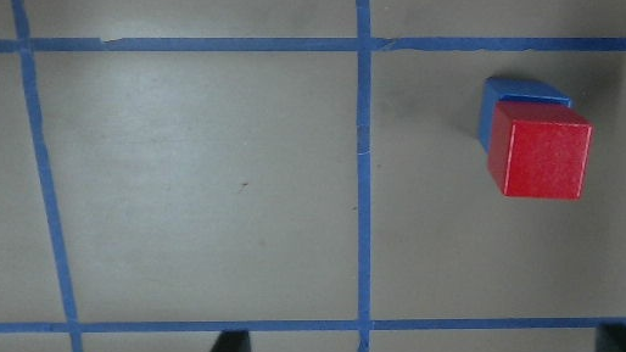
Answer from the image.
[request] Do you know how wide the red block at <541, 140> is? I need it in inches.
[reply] roughly 2.3in
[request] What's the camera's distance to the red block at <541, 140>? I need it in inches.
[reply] roughly 13.5in
